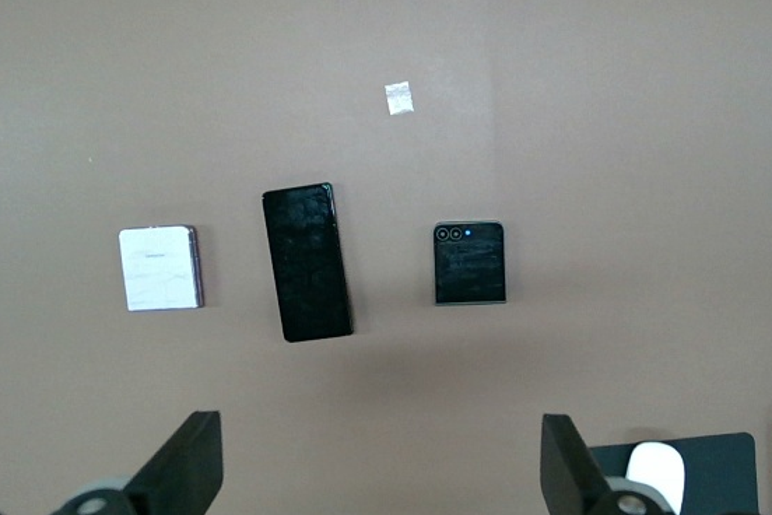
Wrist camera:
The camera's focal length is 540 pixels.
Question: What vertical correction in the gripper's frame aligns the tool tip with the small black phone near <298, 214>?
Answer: 0.035 m up.

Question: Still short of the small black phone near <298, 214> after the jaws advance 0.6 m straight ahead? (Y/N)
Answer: N.

